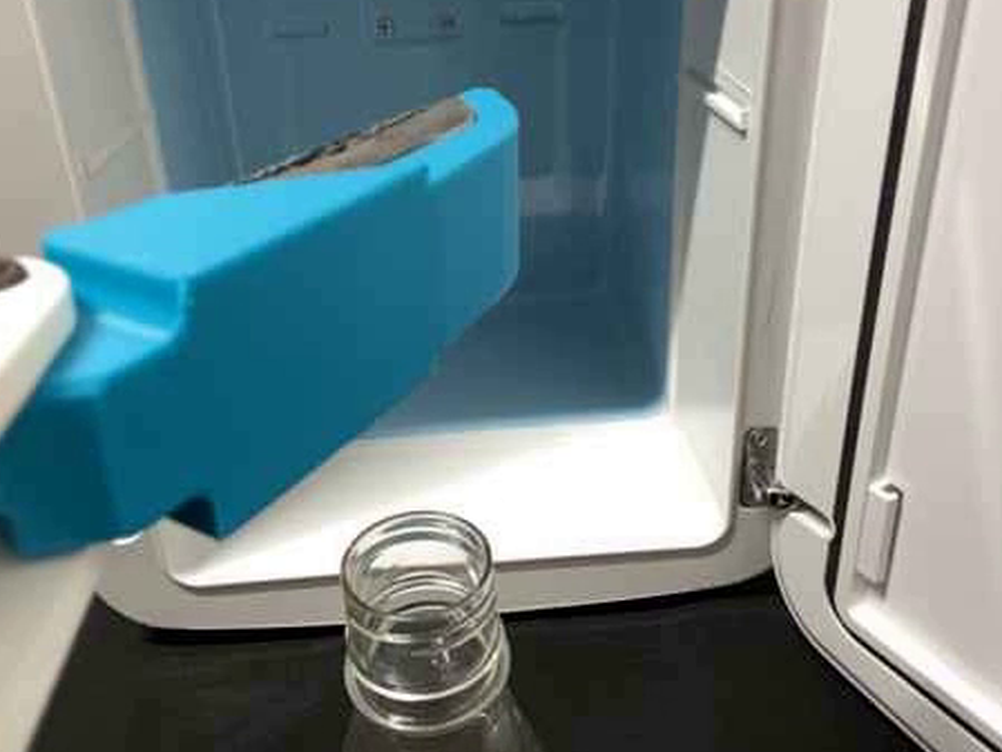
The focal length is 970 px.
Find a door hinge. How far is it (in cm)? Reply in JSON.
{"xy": [764, 489], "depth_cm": 34.1}
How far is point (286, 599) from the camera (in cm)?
37.4
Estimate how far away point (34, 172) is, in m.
0.281
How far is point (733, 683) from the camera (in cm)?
36.0
